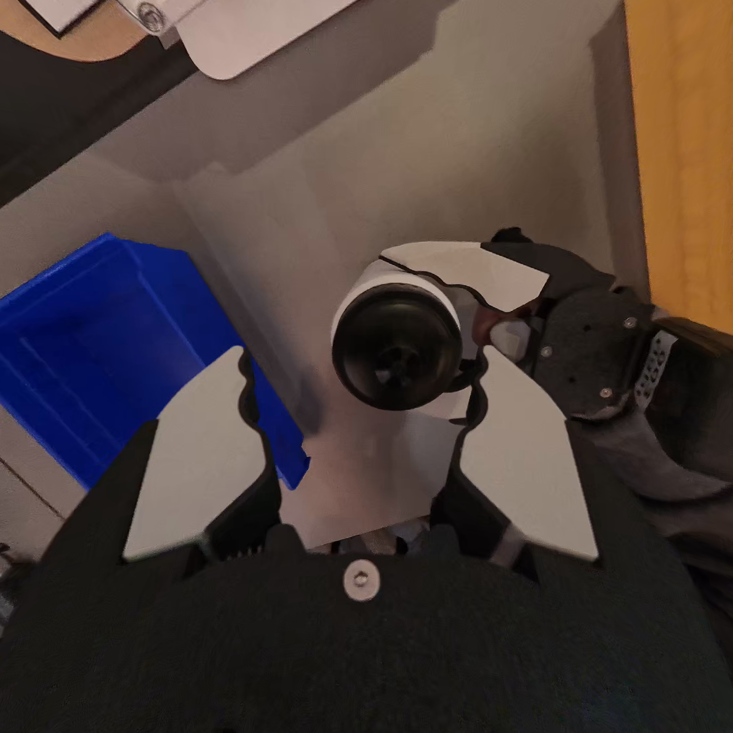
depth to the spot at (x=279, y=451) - 331 mm
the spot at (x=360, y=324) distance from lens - 143 mm
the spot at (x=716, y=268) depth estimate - 237 mm
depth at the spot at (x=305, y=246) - 329 mm
